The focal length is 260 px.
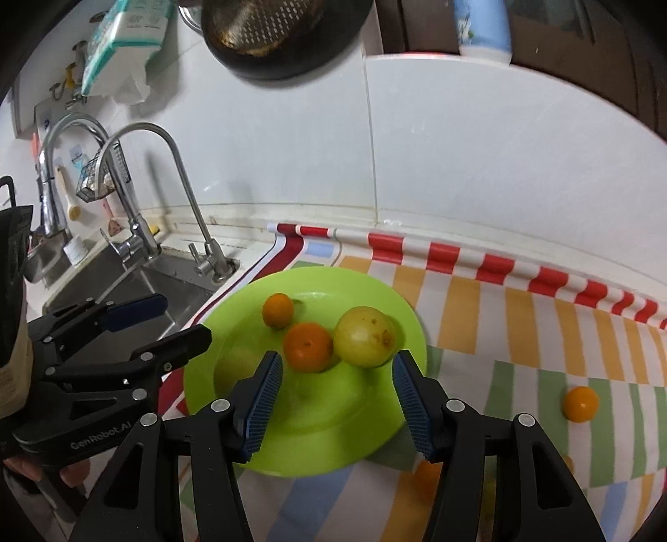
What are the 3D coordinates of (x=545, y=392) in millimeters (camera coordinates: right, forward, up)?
(186, 158, -94)

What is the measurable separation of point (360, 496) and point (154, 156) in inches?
25.85

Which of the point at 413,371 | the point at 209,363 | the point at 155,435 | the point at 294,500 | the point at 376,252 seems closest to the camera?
the point at 155,435

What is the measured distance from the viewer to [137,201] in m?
0.549

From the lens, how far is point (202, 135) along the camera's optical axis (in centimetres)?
32.6

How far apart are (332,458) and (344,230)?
253mm

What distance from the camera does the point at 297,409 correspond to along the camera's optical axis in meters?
0.187

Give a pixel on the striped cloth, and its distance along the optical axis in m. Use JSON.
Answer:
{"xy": [521, 317], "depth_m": 0.225}

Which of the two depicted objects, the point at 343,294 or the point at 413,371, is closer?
the point at 413,371

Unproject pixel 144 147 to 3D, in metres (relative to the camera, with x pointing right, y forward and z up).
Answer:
(-0.436, 0.394, 0.315)

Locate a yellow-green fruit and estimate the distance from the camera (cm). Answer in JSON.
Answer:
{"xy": [365, 342], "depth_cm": 18.4}

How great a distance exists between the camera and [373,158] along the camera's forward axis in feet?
0.865

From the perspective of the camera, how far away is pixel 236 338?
0.245m

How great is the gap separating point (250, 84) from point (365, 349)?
0.341 metres

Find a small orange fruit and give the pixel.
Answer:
(580, 403)

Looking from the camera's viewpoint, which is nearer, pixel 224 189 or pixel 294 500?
pixel 294 500

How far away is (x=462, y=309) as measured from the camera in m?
0.248

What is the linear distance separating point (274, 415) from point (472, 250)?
0.259 m

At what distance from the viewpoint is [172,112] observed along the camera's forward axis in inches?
12.15

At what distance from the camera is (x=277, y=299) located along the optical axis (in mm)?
243
